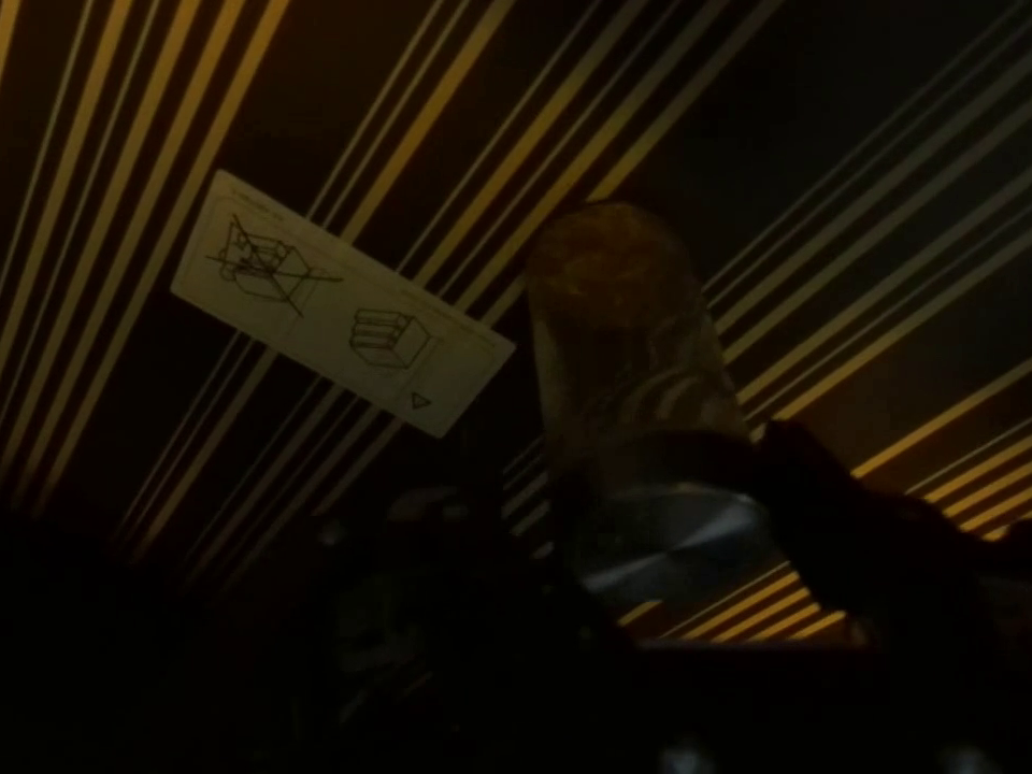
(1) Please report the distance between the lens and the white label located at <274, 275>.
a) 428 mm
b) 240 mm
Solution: b
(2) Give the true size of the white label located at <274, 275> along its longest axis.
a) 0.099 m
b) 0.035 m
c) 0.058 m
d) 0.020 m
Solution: a
